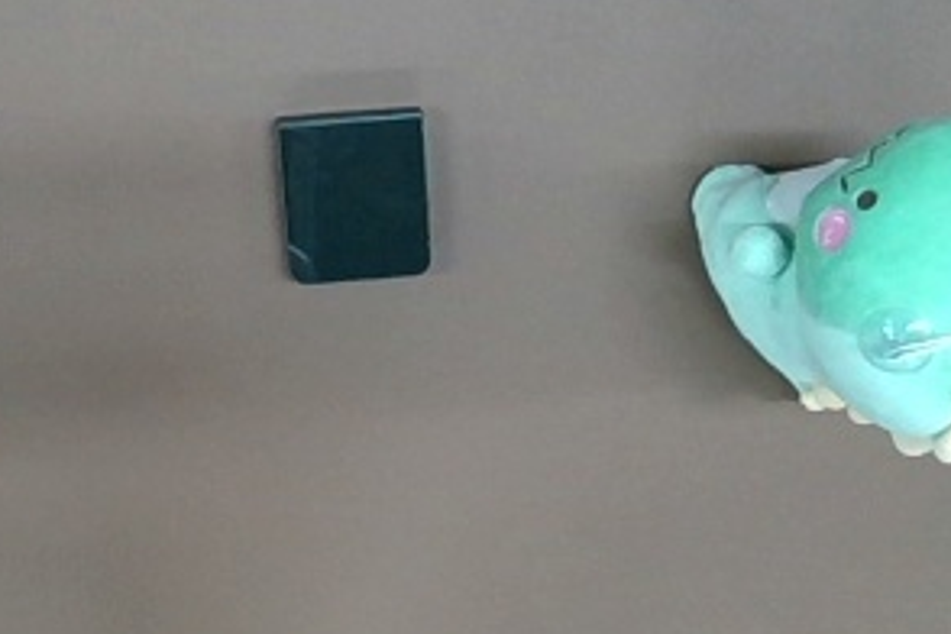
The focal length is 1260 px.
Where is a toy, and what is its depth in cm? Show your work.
Location: (910, 273)
Edges: (870, 150), (936, 454)
Size in pixels = sqrt((936 - 870)^2 + (454 - 150)^2) = 311 px
Physical size: about 12.3 cm
Depth = focal length * physical size / size in pixels = 1260 * 12.3 / 311 = 49.8 cm
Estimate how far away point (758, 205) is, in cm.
56.4
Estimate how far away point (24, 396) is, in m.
0.664
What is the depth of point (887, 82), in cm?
61.0
